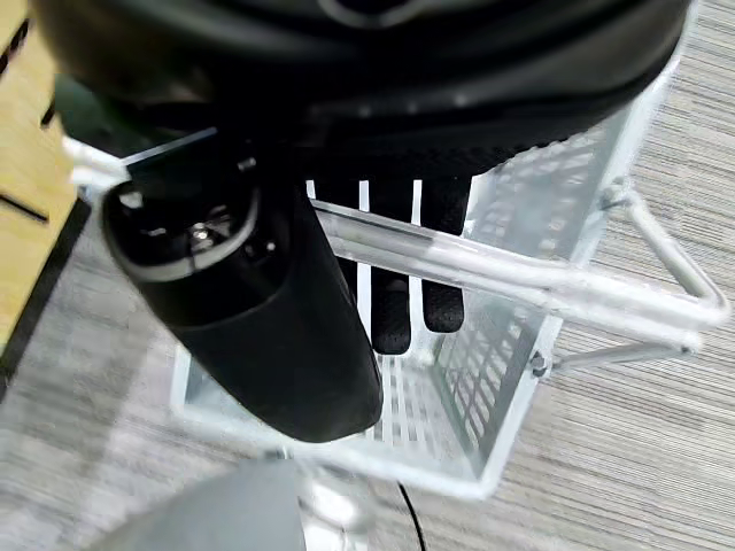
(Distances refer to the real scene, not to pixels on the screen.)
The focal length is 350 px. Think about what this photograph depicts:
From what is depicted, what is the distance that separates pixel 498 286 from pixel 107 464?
0.747 m

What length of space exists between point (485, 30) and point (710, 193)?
975 millimetres

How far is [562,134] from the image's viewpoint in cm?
5.9

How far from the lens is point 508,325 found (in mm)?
276

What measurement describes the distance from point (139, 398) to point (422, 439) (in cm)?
55.0

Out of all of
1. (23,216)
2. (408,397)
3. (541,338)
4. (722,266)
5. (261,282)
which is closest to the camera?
(261,282)

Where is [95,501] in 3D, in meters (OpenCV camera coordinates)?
(-0.455, 0.361, 0.574)

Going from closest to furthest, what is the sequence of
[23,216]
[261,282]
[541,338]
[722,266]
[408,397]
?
[261,282]
[541,338]
[408,397]
[23,216]
[722,266]

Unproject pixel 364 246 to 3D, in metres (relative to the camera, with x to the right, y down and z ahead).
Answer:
(-0.001, -0.012, 0.102)

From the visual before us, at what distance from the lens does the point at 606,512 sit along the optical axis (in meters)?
0.567

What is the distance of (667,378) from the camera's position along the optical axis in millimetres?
620

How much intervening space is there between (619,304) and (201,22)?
134 millimetres

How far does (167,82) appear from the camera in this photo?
1.73 inches

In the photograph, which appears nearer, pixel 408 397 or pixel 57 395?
pixel 408 397

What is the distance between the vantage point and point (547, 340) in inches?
9.31

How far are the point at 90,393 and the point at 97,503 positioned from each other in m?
0.184

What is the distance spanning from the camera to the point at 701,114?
75.5cm

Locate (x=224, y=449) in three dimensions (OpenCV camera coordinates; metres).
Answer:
(-0.245, 0.281, 0.594)

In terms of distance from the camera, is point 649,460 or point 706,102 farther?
point 706,102

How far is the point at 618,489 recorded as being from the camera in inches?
22.68

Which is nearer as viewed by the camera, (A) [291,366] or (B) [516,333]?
(A) [291,366]

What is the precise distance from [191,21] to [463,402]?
33.6cm

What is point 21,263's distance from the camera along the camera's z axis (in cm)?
54.4
